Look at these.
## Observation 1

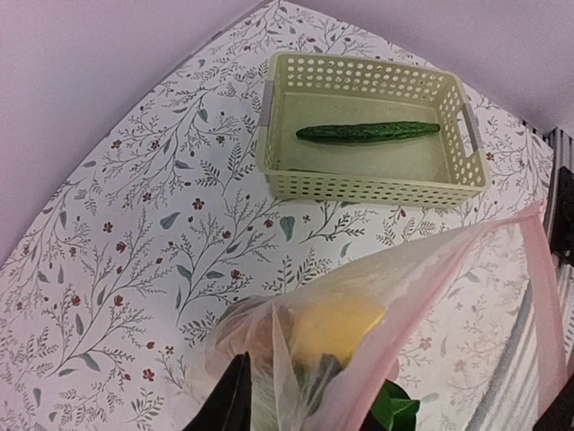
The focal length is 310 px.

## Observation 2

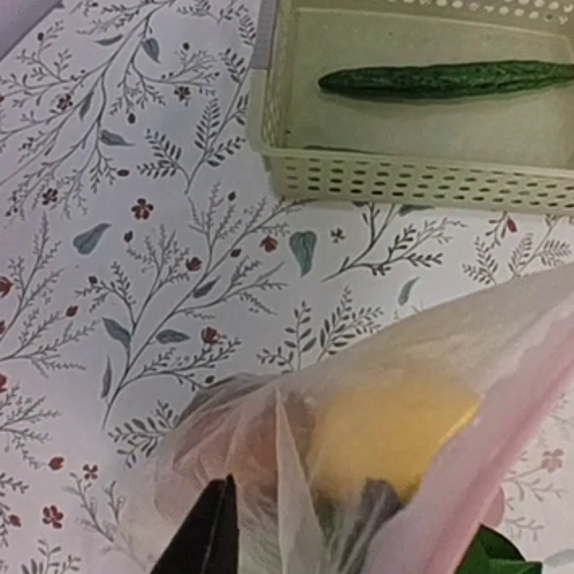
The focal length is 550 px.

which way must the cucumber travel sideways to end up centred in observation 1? left
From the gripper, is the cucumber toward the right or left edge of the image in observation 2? right
